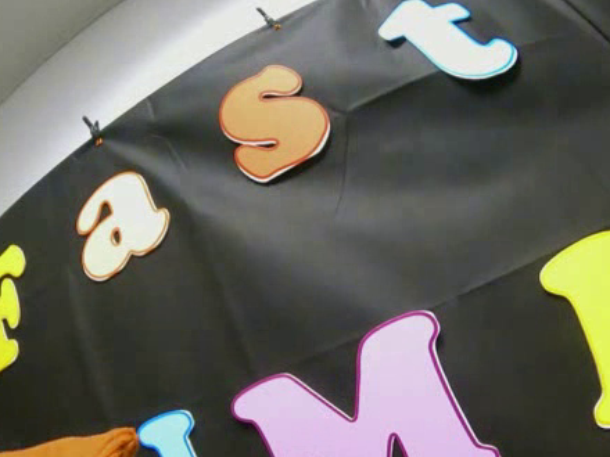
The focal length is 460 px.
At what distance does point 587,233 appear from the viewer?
1.809ft

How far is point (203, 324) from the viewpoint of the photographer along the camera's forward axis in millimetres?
689

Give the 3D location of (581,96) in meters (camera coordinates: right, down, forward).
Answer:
(0.489, -0.289, 0.646)

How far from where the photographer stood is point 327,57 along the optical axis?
845 millimetres

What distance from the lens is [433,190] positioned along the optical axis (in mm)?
661

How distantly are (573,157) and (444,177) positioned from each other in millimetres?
222

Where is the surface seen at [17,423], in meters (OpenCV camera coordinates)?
(-0.642, 0.471, 0.749)

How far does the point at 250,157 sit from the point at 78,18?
159.6 centimetres

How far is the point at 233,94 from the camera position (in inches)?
34.44

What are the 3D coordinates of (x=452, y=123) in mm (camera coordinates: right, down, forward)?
(246, -205, 700)

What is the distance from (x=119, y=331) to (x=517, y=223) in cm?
69.8

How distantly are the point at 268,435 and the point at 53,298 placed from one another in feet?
1.918

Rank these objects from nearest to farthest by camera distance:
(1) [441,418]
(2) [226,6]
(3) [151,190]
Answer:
(1) [441,418] → (3) [151,190] → (2) [226,6]

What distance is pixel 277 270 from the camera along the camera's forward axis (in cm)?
68.0

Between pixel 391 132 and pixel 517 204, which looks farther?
pixel 391 132

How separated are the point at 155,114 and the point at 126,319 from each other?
0.519 m

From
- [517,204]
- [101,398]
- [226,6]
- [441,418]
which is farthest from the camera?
[226,6]

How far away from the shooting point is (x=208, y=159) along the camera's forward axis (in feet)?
2.728

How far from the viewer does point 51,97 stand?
1.560 metres

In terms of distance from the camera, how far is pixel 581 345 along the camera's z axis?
49.6cm

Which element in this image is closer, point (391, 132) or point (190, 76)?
point (391, 132)

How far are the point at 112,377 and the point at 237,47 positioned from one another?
0.841 m

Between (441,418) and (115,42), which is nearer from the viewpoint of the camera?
(441,418)
